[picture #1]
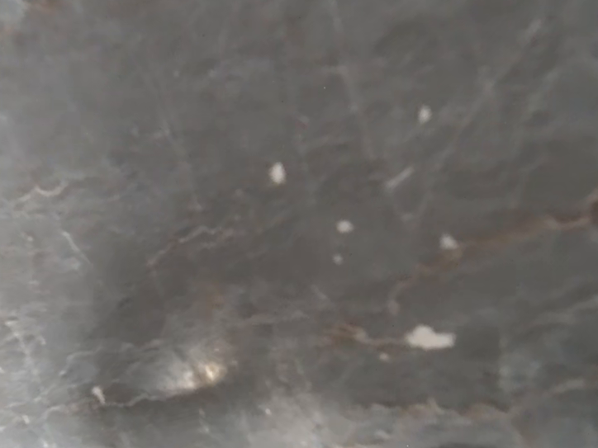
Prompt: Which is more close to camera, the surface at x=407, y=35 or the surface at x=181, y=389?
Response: That's the surface at x=407, y=35.

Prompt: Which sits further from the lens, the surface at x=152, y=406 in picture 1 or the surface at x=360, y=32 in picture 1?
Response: The surface at x=152, y=406 in picture 1, I'd say.

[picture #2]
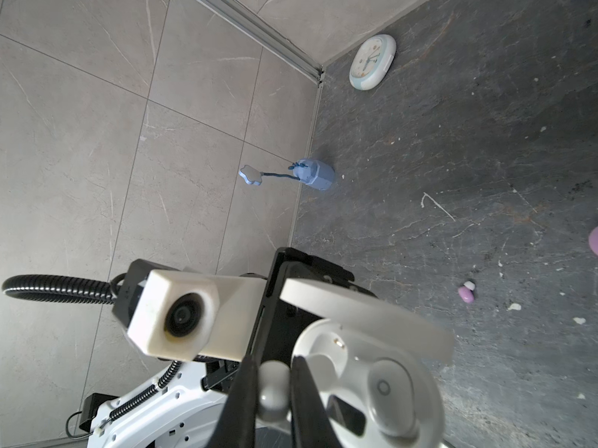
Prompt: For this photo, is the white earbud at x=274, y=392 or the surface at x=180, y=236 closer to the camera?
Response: Closer: the white earbud at x=274, y=392

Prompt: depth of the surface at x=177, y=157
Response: Approximately 60.0 cm.

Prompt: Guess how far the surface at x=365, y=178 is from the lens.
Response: Around 56.5 cm.

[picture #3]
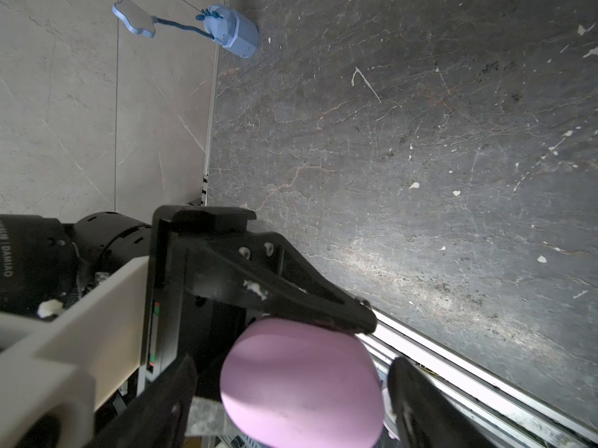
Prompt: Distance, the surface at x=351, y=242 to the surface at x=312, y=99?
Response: That's roughly 24.6 cm.

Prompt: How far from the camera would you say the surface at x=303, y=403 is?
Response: Approximately 8.8 cm.

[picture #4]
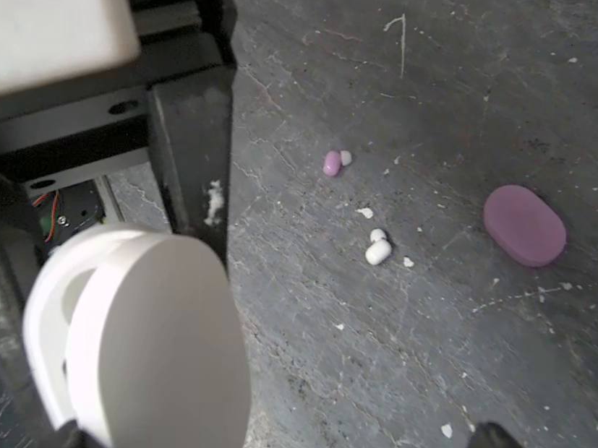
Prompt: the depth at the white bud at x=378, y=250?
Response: I'd estimate 39.3 cm.

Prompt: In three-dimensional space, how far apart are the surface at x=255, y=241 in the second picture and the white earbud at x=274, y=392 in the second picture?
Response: ~68.2 cm

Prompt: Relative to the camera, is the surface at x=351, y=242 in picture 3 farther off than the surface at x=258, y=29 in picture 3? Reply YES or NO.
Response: NO

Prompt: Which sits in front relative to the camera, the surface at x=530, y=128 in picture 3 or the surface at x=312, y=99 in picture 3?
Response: That would be the surface at x=530, y=128 in picture 3.

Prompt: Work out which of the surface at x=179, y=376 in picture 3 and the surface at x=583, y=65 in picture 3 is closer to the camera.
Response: It looks like the surface at x=179, y=376 in picture 3 is nearer.

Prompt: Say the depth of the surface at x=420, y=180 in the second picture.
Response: 46.9 cm from the camera.

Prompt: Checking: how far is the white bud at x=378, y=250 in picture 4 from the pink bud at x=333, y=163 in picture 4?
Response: Roughly 8.3 cm.

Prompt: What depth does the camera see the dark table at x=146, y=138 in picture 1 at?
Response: 8.5 cm.

